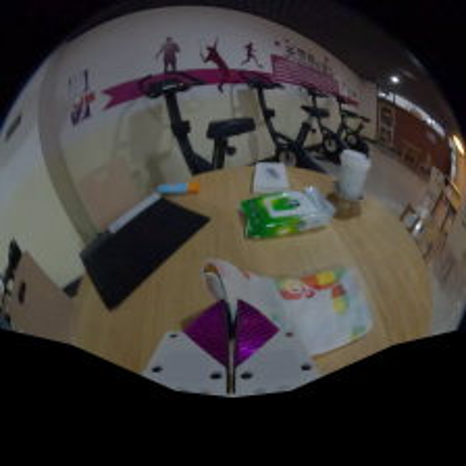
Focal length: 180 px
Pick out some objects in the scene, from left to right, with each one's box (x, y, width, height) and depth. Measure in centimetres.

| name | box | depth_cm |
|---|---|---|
| wooden chair | [79, 158, 62, 75] | 96.5 |
| black clipboard | [79, 198, 131, 112] | 34.8 |
| black exercise bike | [139, 71, 117, 104] | 84.2 |
| green wet wipes package | [239, 187, 96, 50] | 38.9 |
| black exercise bike | [239, 71, 90, 102] | 179.9 |
| white small box | [252, 162, 37, 31] | 54.2 |
| black exercise bike | [302, 83, 48, 81] | 252.5 |
| black exercise bike | [333, 94, 37, 62] | 308.2 |
| white paper cup | [339, 150, 31, 50] | 36.0 |

